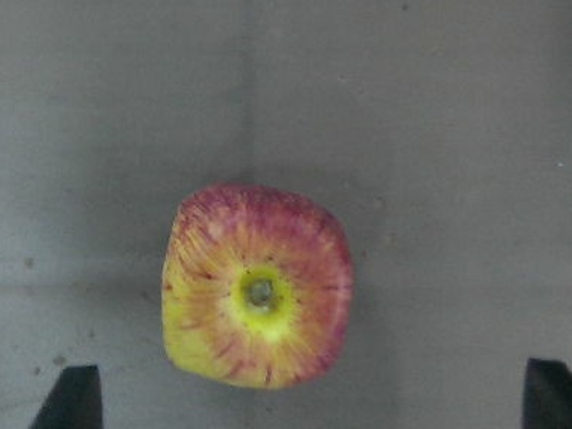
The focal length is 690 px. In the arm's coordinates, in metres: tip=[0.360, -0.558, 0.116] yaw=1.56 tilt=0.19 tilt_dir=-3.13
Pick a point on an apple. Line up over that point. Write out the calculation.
Apple: pixel (259, 271)
Where the gripper would land: (298, 332)
Offset right in the picture ~ -0.012 m
Offset up in the picture ~ 0.019 m
Picture right, in the arm's axes = (cos(yaw), sin(yaw)) = (cos(1.56), sin(1.56)) = (0.011, 1.000)
Picture up, in the arm's axes = (-sin(yaw), cos(yaw)) = (-1.000, 0.011)
Move = offset right * picture right + offset up * picture up = -0.012 * (0.011, 1.000) + 0.019 * (-1.000, 0.011) = (-0.019, -0.012) m
Goal = tip + move = (0.360, -0.558) + (-0.019, -0.012) = (0.341, -0.570) m
Distance to move = sqrt((-0.019)**2 + (-0.012)**2) = 0.022 m
Lined up already (within 0.02 m)? 0.022 >= 0.02, so no
